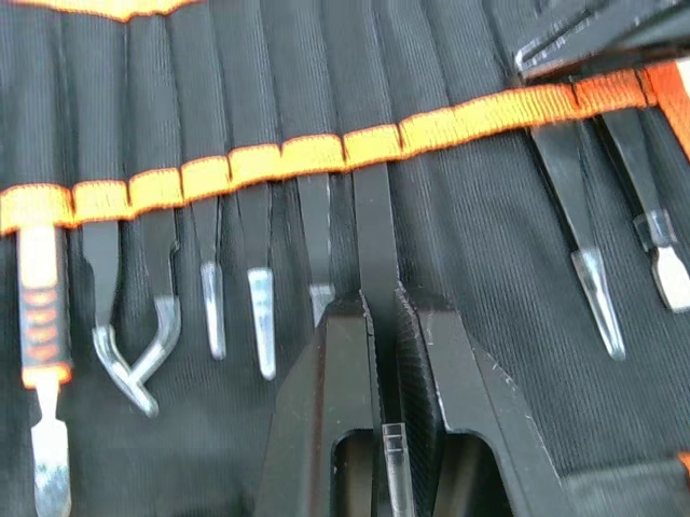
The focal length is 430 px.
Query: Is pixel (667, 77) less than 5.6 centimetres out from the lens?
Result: nope
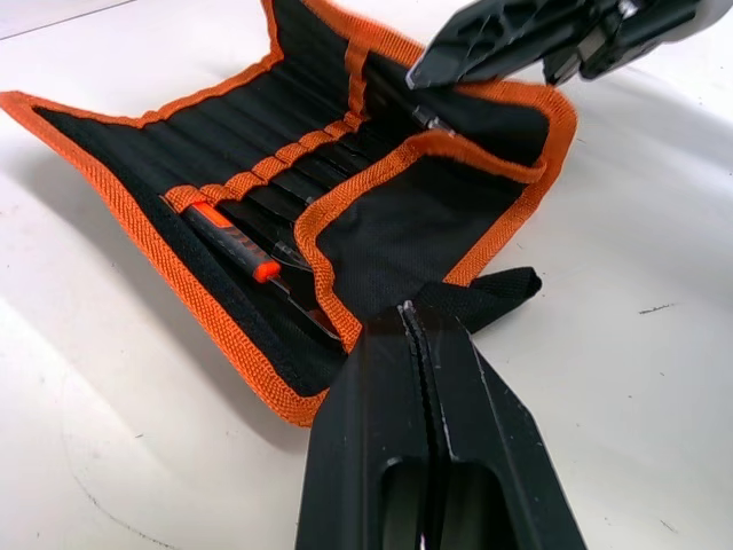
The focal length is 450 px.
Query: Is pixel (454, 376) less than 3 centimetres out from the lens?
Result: nope
